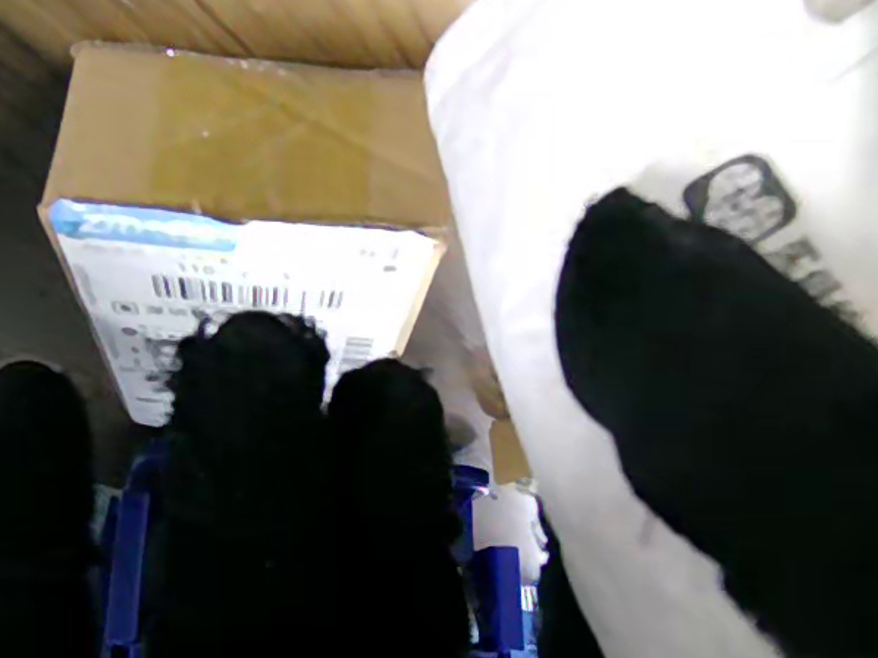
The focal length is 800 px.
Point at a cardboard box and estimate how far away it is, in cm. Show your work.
Pixel: (247, 184)
Opposite edges: (44, 226), (436, 263)
Size in pixels = sqrt((436 - 44)**2 + (263 - 226)**2) = 394 px
Actual size ~ 7.8 cm
Depth = focal length * actual size / size in pixels = 800 * 7.8 / 394 = 15.8 cm
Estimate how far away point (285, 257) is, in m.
0.164
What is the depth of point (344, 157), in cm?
16.1
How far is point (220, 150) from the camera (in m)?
0.158
